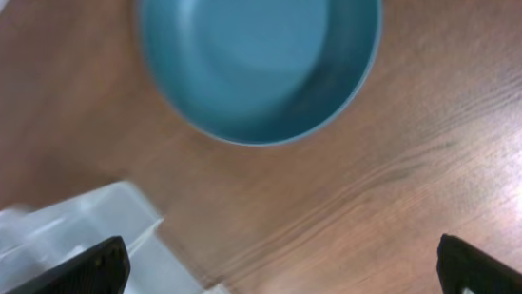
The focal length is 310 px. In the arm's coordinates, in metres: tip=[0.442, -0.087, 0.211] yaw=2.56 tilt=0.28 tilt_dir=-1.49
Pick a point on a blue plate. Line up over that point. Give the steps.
Blue plate: pixel (261, 37)
Going straight down, the gripper lands at: (315, 131)
Gap right in the picture: about -0.055 m
Gap up in the picture: about 0.089 m
Picture right, in the arm's axes = (cos(yaw), sin(yaw)) = (cos(2.56), sin(2.56)) = (-0.836, 0.549)
Picture up, in the arm's axes = (-sin(yaw), cos(yaw)) = (-0.549, -0.836)
Move = gap right * picture right + gap up * picture up = -0.055 * (-0.836, 0.549) + 0.089 * (-0.549, -0.836) = (-0.003, -0.105) m
New position = tip + move = (0.442, -0.087) + (-0.003, -0.105) = (0.439, -0.192) m
Length of the move = sqrt((-0.003)^2 + (-0.105)^2) = 0.105 m
Lined up to begin with (within 0.02 m)? 0.105 >= 0.02, so no
